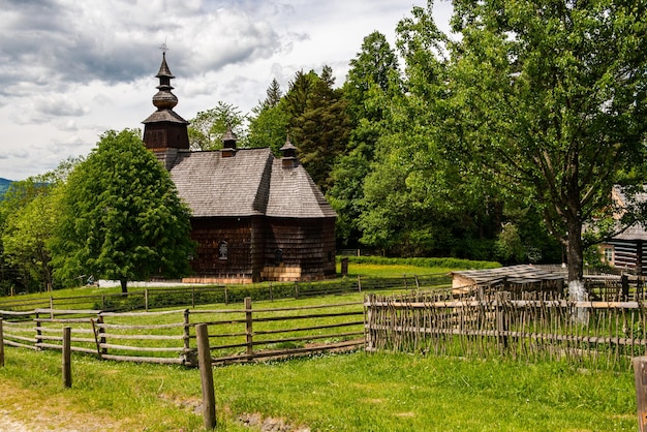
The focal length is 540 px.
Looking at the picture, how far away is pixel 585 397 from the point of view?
9.09 m

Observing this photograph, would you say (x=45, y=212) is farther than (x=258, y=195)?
Yes

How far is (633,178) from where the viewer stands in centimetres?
1612

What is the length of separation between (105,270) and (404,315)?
21093 mm

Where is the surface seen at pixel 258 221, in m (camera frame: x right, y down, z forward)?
(-4.65, 0.41, 38.78)

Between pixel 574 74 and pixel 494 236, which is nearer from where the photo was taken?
pixel 574 74

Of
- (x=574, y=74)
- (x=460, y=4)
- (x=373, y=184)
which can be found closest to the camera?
(x=574, y=74)

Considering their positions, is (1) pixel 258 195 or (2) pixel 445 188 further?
(1) pixel 258 195

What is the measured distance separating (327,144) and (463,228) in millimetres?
20391

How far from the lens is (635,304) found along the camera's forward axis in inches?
394

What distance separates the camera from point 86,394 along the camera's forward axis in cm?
1145

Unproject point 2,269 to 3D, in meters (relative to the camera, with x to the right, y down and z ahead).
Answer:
(-38.67, 6.41, 64.94)

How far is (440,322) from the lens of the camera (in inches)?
504

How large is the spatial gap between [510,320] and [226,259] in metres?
29.3

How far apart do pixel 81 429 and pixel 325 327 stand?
7.58 meters

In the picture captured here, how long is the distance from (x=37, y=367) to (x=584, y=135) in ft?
53.0

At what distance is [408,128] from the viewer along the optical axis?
18.1 meters

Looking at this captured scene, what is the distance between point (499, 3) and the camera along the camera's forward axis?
15844 millimetres

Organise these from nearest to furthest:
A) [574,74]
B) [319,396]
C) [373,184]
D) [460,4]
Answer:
[319,396]
[574,74]
[460,4]
[373,184]

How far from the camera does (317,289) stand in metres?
31.9

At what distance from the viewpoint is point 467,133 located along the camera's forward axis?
16531 mm

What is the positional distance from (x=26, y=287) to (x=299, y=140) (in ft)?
120

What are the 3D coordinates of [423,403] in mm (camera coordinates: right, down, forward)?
(1690, 3179, 9133)
